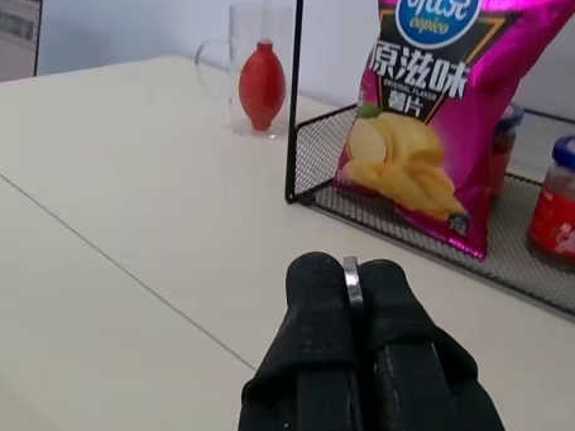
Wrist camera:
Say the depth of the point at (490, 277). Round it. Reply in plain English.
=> The range from the camera to the point at (490, 277) is 33 cm.
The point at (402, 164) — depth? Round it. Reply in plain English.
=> The range from the camera to the point at (402, 164) is 35 cm.
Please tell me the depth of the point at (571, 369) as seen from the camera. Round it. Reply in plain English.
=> The range from the camera to the point at (571, 369) is 27 cm.
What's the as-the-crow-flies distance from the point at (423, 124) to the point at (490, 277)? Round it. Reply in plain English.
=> The estimated distance from the point at (490, 277) to the point at (423, 124) is 11 cm.
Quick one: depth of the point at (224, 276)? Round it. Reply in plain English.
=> The distance between the lens and the point at (224, 276) is 33 cm.
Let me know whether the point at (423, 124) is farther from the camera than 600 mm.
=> no
